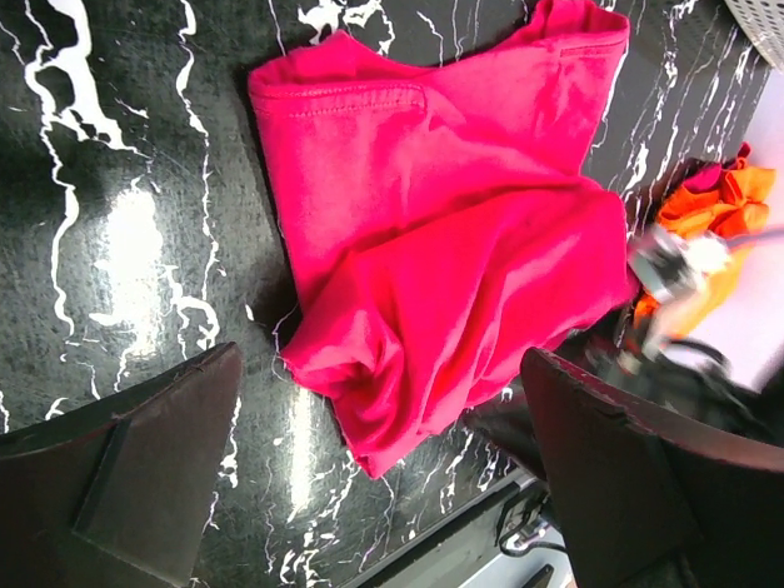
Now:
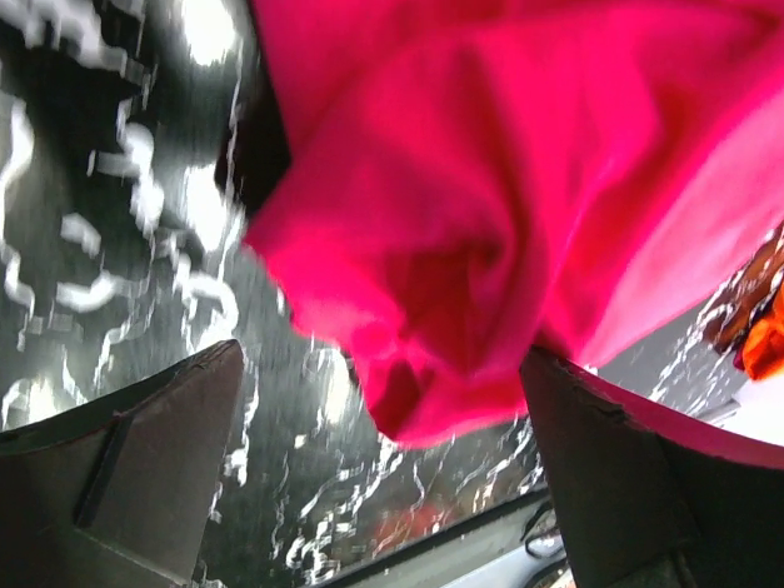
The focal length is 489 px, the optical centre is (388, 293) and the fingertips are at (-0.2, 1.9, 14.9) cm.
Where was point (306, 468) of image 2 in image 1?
[287, 472]
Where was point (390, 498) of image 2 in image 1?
[365, 502]
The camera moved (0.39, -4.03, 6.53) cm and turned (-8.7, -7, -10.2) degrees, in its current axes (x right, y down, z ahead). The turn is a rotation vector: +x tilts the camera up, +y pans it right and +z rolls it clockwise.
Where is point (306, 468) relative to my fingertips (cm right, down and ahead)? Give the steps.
Match in image 1: (287, 472)
Lens distortion: small
With the camera's turn undone = (287, 472) rotated by (8.7, 7, 10.2) degrees = (329, 375)
Parallax in y = 375 - 468 = -93 px
Pixels from centre = 375 - 293 = 82 px
Depth = (focal length * move down - pixels from centre * move ahead) / parallax = (489 * (-4.03) - 82 * 6.53) / (-93) = (-1970.67 - 535.46) / (-93) = -2506.13 / (-93) = 26.9 cm
Right of the camera = (x - centre x) * depth / focal length = (306 - 388) * 26.9 / 489 = -4.5 cm
Down from the camera = (y - centre y) * depth / focal length = (468 - 293) * 26.9 / 489 = 9.6 cm
Offset = (right, down, depth) - fingertips = (-4.5, 9.6, 26.9) - (-0.2, 1.9, 14.9) = (-4.3, 7.7, 12.0) cm
If I closed now, would that point be between the fingertips? no
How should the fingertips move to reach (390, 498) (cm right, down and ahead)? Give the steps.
Match in image 1: (365, 502)
Lens distortion: small
With the camera's turn undone = (365, 502) rotated by (8.7, 7, 10.2) degrees = (396, 417)
Parallax in y = 417 - 498 = -81 px
Pixels from centre = 417 - 293 = 124 px
Depth = (focal length * move down - pixels from centre * move ahead) / parallax = (489 * (-4.03) - 124 * 6.53) / (-81) = (-1970.67 - 809.72) / (-81) = -2780.39 / (-81) = 34.3 cm
Right of the camera = (x - centre x) * depth / focal length = (390 - 388) * 34.3 / 489 = 0.1 cm
Down from the camera = (y - centre y) * depth / focal length = (498 - 293) * 34.3 / 489 = 14.4 cm
Offset = (right, down, depth) - fingertips = (0.1, 14.4, 34.3) - (-0.2, 1.9, 14.9) = (0.3, 12.5, 19.4) cm
If I closed now, would that point be between the fingertips? no
